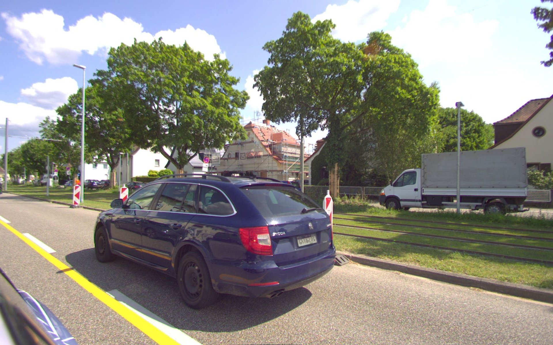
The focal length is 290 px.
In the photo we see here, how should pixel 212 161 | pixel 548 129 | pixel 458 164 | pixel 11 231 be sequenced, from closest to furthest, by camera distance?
pixel 11 231 → pixel 458 164 → pixel 548 129 → pixel 212 161

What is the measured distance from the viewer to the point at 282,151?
38.9 metres

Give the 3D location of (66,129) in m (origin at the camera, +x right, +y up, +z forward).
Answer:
(-26.59, 5.28, 37.16)

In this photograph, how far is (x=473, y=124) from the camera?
3845 centimetres

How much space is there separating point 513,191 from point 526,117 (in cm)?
1717

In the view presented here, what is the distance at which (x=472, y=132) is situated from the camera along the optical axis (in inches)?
1489

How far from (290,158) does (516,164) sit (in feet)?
97.3

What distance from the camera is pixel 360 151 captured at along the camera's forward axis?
2287 cm

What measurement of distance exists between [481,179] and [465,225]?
340 centimetres

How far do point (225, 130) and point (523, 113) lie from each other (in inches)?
1055

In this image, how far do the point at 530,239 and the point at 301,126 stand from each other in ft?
52.1

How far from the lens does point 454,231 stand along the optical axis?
8727mm

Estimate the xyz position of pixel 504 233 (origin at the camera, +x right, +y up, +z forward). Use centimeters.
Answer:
(687, -178, 849)

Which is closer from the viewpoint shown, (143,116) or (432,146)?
(432,146)

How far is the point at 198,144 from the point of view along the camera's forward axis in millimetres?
28144

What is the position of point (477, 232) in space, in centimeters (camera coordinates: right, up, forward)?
(603, -174, 844)

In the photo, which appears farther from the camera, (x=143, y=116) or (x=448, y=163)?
(x=143, y=116)

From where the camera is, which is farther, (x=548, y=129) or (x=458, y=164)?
(x=548, y=129)

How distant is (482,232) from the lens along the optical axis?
27.1 ft

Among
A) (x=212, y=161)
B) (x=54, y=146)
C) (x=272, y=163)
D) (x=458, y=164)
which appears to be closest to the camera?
(x=458, y=164)

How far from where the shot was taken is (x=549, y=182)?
17180mm

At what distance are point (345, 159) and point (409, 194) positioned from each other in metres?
4.18

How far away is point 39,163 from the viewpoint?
6510 cm
